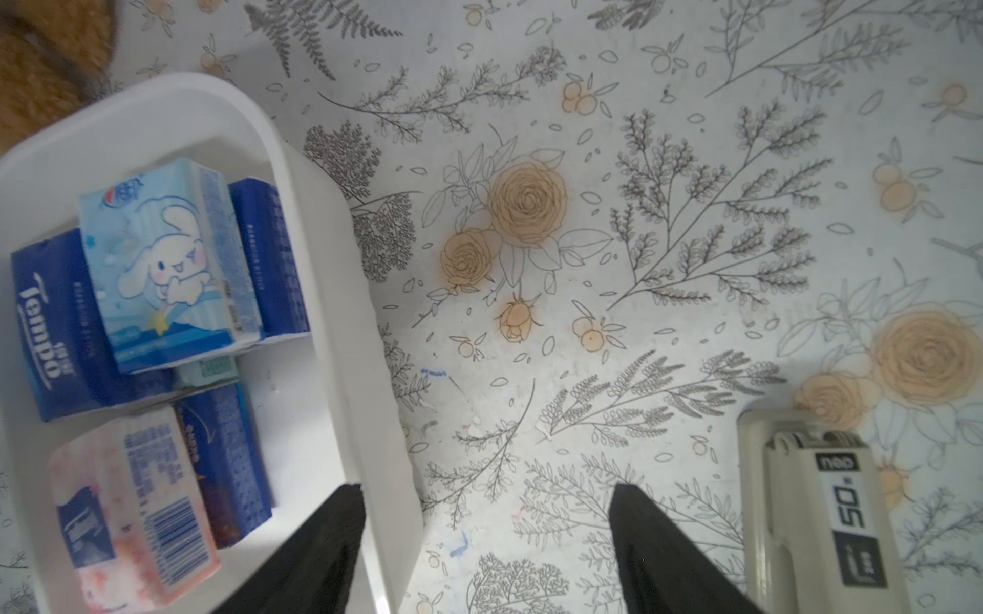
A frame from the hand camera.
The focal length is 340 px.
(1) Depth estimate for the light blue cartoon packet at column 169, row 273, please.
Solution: Depth: 13.2 centimetres.
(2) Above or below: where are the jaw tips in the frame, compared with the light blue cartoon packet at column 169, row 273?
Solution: In the frame, the jaw tips are below the light blue cartoon packet at column 169, row 273.
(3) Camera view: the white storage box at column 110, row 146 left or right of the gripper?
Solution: My answer: left.
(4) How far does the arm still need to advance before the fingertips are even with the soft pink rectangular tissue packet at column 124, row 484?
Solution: Looks like 3.0 centimetres.
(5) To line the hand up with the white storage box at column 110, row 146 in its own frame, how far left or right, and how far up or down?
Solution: The sideways and vertical offset from the gripper's axis to the white storage box at column 110, row 146 is 15.8 centimetres to the left and 8.0 centimetres up.
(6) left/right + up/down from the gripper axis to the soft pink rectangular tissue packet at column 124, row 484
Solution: Move the gripper 14.6 centimetres to the left and 3.4 centimetres down.
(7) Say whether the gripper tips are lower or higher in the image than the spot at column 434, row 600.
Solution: The gripper tips are higher in the image.
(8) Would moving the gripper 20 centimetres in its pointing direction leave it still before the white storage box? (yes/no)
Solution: No
